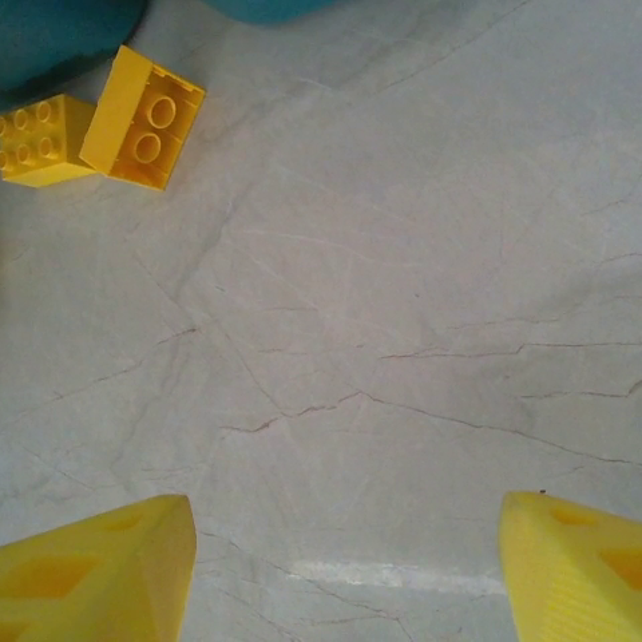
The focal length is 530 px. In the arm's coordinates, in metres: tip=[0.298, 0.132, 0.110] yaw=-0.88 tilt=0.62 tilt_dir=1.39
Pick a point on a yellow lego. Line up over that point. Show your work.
Yellow lego: pixel (147, 107)
Spot straight below the gripper: (461, 422)
Gap right in the picture: about -0.116 m
Gap up in the picture: about 0.122 m
Picture right, in the arm's axes = (cos(yaw), sin(yaw)) = (cos(-0.88), sin(-0.88)) = (0.637, -0.771)
Picture up, in the arm's axes = (-sin(yaw), cos(yaw)) = (0.771, 0.637)
Move = gap right * picture right + gap up * picture up = -0.116 * (0.637, -0.771) + 0.122 * (0.771, 0.637) = (0.020, 0.167) m
Goal = tip + move = (0.298, 0.132) + (0.020, 0.167) = (0.318, 0.299) m
Length of the move = sqrt(0.020^2 + 0.167^2) = 0.168 m
Lined up before the move (within 0.02 m)? 0.168 >= 0.02, so no
